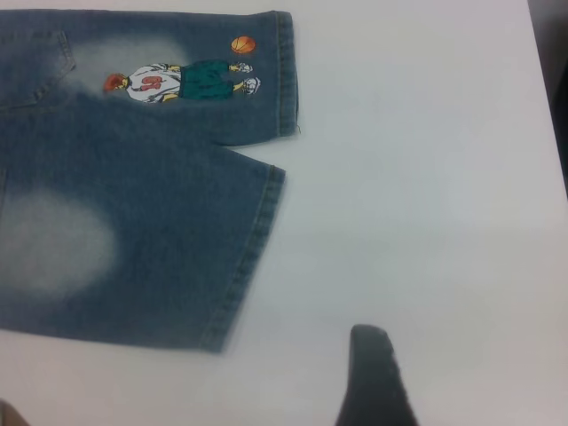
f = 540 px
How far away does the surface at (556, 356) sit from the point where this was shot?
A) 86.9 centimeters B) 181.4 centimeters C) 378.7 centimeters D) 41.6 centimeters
D)

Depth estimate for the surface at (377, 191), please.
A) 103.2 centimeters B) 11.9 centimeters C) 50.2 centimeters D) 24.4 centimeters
C)

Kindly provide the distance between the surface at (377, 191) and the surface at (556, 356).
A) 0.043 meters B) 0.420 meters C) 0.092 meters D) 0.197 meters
D)

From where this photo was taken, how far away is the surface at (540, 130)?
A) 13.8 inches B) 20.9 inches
B)

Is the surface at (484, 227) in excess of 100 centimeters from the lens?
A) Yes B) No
B)

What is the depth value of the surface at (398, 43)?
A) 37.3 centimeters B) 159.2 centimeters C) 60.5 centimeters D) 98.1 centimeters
C)

